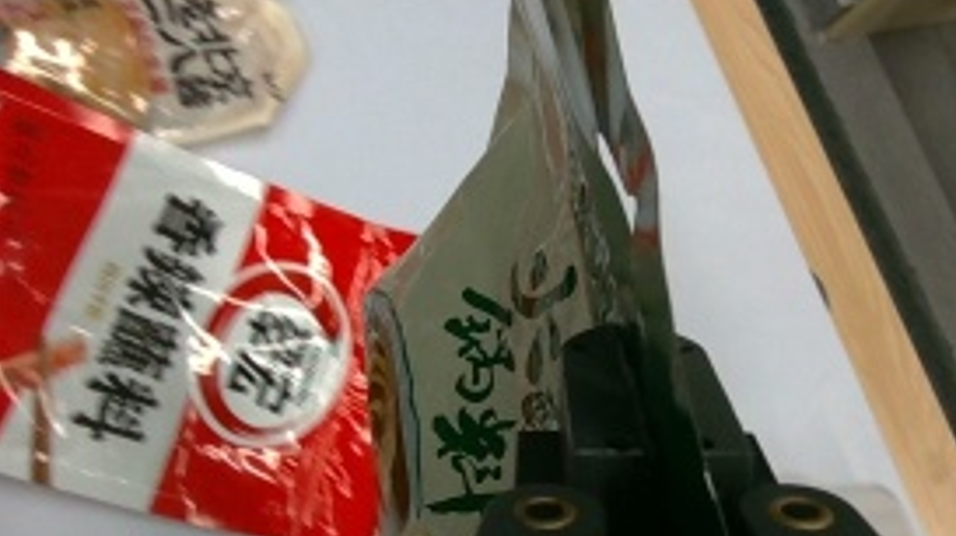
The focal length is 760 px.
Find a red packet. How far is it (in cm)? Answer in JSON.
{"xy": [124, 366], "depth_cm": 30.6}
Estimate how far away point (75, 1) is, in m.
0.33
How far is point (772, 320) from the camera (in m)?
0.47
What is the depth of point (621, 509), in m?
0.08
